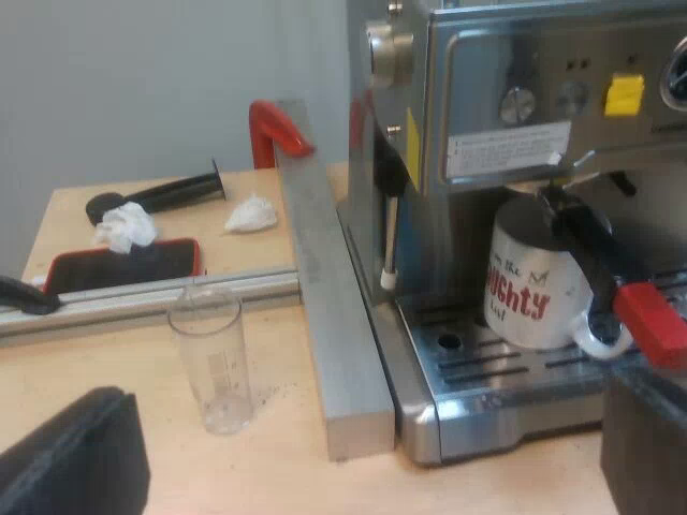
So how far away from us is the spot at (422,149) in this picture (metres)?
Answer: Roughly 0.350 metres.
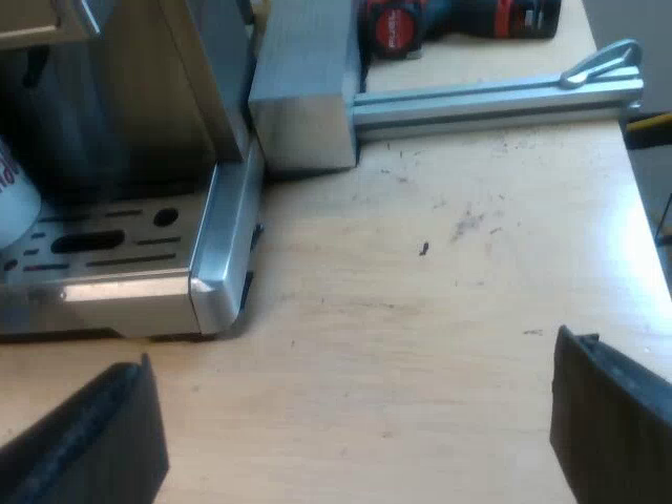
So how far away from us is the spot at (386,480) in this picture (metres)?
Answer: Roughly 0.382 metres.
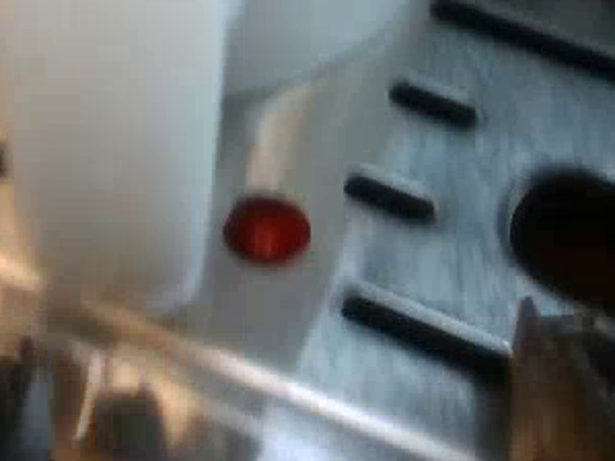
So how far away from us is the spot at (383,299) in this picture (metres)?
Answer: Roughly 0.154 metres.
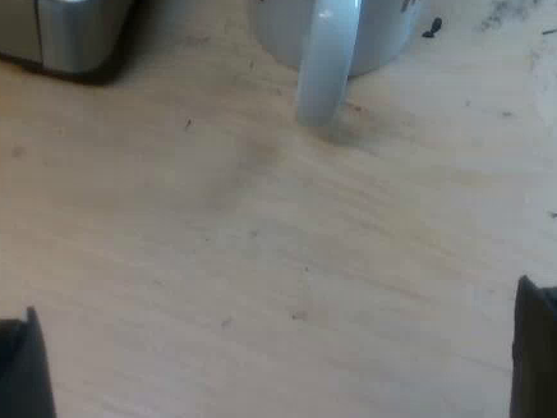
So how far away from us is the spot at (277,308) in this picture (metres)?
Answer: Roughly 0.310 metres.
